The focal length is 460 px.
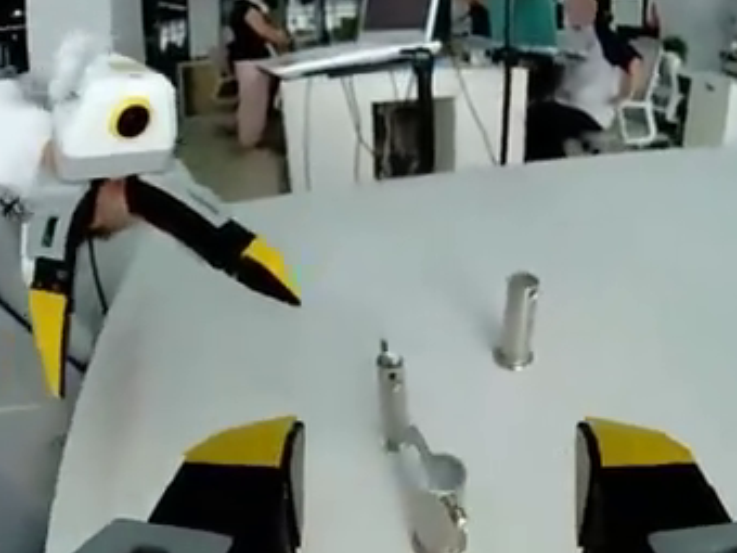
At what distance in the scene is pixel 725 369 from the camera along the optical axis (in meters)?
0.25

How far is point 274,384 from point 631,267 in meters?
0.33

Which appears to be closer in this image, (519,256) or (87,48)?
(87,48)

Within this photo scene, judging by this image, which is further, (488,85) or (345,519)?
(488,85)

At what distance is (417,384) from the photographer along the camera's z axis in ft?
0.95

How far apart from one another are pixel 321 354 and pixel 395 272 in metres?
0.12

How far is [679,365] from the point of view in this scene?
268 mm

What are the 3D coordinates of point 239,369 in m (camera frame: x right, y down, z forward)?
(-0.091, 0.067, 0.312)

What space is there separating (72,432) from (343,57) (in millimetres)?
584

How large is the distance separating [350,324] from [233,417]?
0.396 feet

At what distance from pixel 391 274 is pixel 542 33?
1.67 m

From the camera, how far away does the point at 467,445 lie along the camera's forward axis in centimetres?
24.4

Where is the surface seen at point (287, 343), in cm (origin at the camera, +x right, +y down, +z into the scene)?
(-6.0, 5.0, 33.5)

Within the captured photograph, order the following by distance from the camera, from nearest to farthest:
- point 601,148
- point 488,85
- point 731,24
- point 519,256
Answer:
1. point 519,256
2. point 488,85
3. point 601,148
4. point 731,24

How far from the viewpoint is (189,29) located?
4258 mm

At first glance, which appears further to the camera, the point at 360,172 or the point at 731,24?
the point at 731,24

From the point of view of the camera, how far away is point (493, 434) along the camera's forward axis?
0.812ft

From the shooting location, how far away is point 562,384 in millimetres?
274

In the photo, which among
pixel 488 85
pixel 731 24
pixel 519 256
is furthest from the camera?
pixel 731 24

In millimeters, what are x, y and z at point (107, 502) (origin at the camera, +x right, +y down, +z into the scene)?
(-152, 133, 210)

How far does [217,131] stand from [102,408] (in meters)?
4.54

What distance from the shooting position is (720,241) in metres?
0.41

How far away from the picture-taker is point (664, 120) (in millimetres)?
2842
